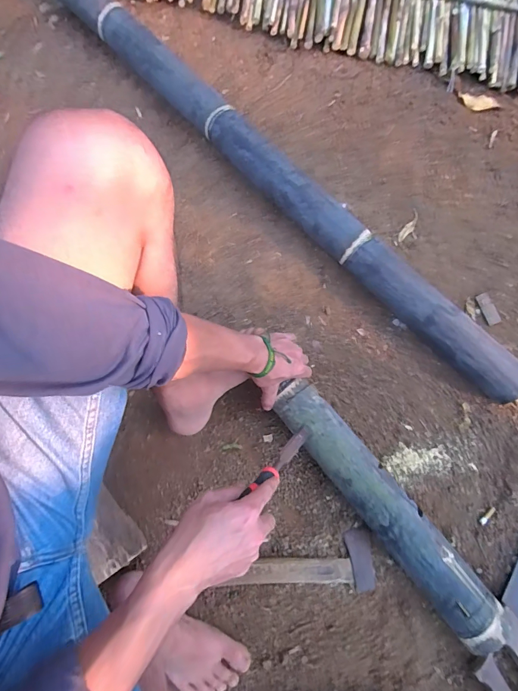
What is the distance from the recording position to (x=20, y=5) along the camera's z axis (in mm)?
913

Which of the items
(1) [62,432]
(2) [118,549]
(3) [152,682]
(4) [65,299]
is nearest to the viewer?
(4) [65,299]

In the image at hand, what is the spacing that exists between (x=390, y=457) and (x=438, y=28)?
97.5 centimetres

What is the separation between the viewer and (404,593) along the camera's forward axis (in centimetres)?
58.5

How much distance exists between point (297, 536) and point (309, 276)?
48.8 cm

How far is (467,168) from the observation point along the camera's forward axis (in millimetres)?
823

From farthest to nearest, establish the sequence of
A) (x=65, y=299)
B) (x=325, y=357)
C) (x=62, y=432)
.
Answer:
(x=325, y=357) > (x=62, y=432) > (x=65, y=299)

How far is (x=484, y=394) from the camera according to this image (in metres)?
0.69

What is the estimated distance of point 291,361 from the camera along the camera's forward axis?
578mm

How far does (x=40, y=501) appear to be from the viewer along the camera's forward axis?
1.294 ft

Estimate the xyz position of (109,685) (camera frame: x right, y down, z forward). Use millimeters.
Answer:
(-120, 274, 295)

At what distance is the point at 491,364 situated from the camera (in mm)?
635

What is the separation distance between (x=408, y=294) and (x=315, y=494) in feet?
1.29

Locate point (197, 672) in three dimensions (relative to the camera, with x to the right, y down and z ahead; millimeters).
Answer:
(-94, 498, 556)

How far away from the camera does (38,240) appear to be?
323 mm

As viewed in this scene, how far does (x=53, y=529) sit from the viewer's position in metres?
0.40

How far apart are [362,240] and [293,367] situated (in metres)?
0.29

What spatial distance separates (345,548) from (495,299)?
56.8cm

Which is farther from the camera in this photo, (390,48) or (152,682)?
(390,48)

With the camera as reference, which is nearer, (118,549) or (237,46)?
(118,549)

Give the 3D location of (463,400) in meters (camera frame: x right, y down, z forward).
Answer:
(0.387, 0.104, 0.696)

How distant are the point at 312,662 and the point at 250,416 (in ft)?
1.28

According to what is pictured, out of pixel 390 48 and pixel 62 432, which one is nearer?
pixel 62 432
